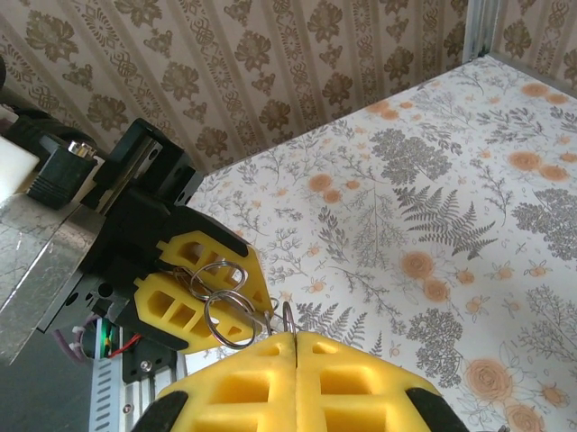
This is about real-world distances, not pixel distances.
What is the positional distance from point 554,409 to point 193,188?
14.78 inches

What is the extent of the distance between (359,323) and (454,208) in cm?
21.5

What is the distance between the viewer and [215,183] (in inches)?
26.21

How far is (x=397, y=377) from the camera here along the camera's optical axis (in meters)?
0.066

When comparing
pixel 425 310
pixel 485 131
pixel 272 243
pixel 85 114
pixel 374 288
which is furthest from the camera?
pixel 85 114

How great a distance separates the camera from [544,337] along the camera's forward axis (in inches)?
14.20

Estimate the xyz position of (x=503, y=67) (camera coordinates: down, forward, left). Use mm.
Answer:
(-285, 666, -406)

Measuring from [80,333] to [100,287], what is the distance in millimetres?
446

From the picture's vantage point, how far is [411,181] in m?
0.542

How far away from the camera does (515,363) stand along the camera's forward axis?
1.155 ft

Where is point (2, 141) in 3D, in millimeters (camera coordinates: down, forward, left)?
(-18, 87, 72)

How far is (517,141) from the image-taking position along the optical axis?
0.538 metres

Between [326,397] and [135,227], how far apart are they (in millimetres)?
116

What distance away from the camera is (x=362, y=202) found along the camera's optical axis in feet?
1.775

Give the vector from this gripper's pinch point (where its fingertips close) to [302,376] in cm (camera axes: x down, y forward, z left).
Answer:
(-0.4, -2.5, -0.1)

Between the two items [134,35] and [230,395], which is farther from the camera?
[134,35]

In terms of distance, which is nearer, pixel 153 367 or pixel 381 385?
pixel 381 385

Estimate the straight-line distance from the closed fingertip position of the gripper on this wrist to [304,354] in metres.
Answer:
0.018

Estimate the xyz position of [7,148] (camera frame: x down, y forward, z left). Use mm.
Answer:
(-17, 87, 71)

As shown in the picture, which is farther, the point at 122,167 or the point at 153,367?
the point at 153,367

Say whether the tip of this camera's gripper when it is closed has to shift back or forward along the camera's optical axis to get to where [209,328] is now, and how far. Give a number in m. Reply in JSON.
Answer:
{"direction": "forward", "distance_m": 0.067}

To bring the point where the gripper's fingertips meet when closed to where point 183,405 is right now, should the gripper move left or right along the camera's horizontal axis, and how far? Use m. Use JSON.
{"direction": "left", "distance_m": 0.019}

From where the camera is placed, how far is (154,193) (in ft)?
0.563

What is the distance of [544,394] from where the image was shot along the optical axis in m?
0.330

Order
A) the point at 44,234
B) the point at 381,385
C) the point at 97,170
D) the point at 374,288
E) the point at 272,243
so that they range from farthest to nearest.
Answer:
1. the point at 272,243
2. the point at 374,288
3. the point at 97,170
4. the point at 44,234
5. the point at 381,385

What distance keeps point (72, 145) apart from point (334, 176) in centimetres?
51.4

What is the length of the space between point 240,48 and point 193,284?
1.848 feet
